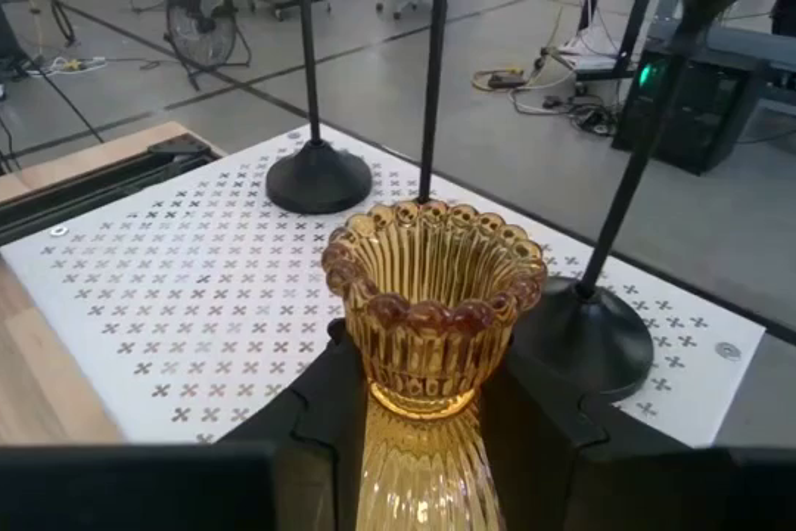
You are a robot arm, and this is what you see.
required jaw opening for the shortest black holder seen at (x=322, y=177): 6.4 centimeters
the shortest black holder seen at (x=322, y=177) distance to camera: 28.6 centimeters
